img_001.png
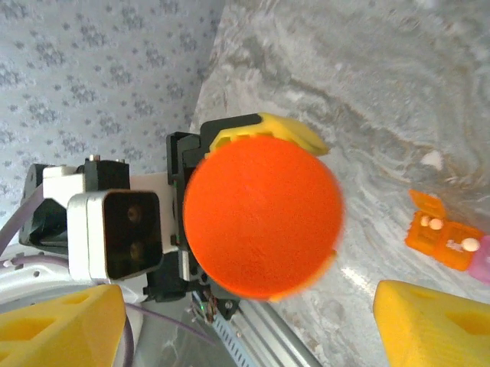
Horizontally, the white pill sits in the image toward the right.
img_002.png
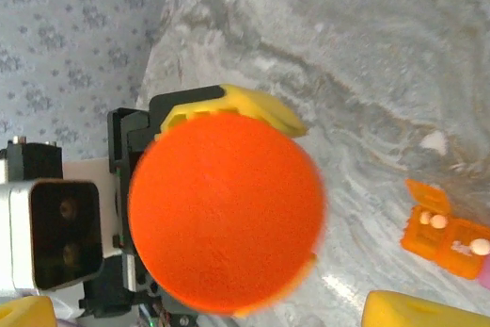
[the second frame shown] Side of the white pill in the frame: right.
